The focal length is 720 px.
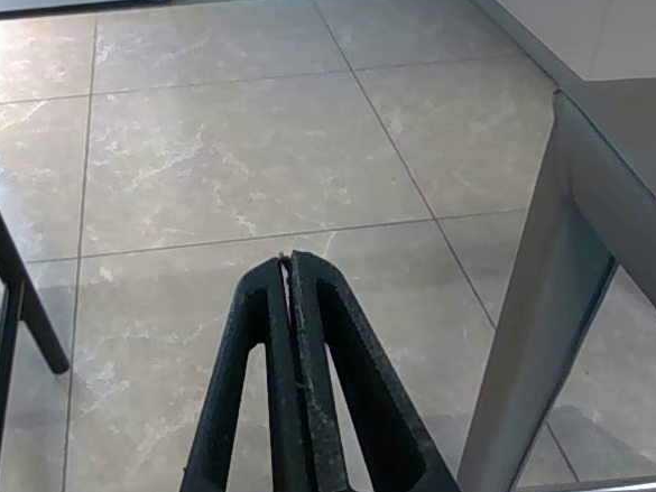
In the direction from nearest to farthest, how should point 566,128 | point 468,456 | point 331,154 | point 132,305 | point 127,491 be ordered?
point 566,128 < point 468,456 < point 127,491 < point 132,305 < point 331,154

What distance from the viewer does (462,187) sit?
52.39 inches

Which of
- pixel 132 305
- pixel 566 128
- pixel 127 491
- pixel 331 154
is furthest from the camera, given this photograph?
pixel 331 154

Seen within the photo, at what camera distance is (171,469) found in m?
0.84

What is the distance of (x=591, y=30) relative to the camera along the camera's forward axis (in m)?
1.41

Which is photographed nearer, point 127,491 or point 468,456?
point 468,456

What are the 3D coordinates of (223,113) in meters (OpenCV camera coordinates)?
(-0.223, -0.276, 1.528)

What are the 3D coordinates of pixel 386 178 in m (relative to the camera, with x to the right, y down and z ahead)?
(0.099, -0.119, 1.346)

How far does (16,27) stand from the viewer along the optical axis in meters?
1.88

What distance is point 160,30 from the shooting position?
1.86 metres

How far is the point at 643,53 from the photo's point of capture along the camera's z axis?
4.160ft

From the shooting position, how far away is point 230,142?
4.715 feet

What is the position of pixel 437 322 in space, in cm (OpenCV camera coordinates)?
(15.2, 11.0, 105.5)

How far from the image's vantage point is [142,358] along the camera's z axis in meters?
0.98

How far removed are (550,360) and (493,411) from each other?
2.79 inches

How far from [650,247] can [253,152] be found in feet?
3.74

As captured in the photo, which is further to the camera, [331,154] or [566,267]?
[331,154]

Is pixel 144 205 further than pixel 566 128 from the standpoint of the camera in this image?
Yes

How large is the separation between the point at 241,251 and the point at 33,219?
1.258 ft

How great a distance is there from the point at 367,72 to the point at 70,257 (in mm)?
842

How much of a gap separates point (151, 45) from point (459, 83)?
0.75 metres

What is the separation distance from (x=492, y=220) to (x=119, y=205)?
0.64m

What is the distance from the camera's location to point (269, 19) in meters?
1.92
